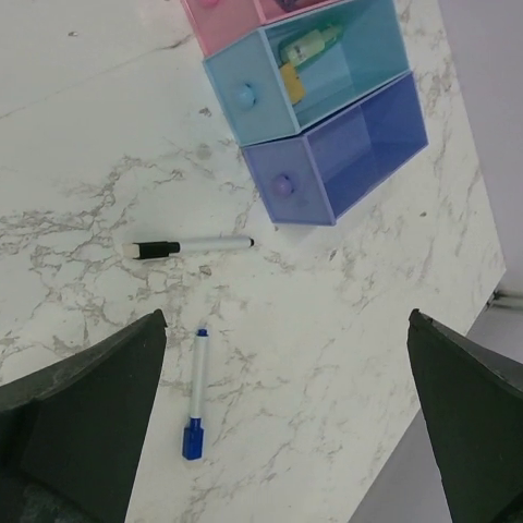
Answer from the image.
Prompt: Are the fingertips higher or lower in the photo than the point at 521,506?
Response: Higher.

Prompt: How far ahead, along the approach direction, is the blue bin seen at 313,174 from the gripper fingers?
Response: 17.6 centimeters.

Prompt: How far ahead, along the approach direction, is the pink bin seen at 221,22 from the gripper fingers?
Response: 25.1 centimeters.

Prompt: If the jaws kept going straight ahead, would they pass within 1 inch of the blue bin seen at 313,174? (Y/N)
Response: N.

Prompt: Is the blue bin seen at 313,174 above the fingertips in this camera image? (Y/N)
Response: Y.

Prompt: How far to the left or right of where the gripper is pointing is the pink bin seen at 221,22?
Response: Left 4.7 centimeters.

